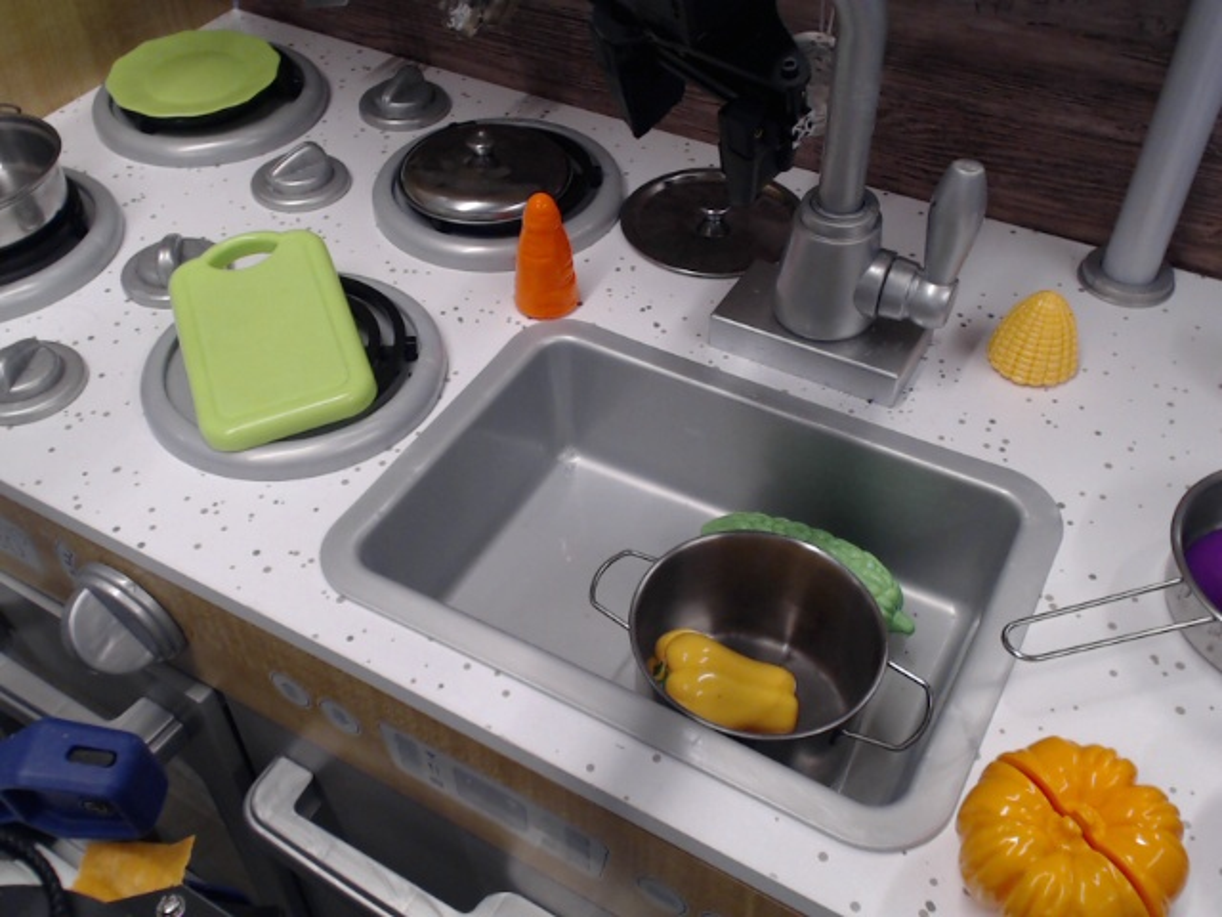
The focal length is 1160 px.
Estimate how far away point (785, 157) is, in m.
0.426
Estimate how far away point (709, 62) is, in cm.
40.1
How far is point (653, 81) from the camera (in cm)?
44.2
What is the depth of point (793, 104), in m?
0.380
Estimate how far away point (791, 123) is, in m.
0.381
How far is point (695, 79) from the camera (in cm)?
40.8
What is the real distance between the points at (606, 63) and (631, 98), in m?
0.016
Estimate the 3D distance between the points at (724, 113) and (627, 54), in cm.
5.3
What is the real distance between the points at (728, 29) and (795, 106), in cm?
3.4
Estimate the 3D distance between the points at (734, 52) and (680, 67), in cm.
3.8
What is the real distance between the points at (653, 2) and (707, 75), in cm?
3.2
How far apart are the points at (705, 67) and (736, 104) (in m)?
0.025
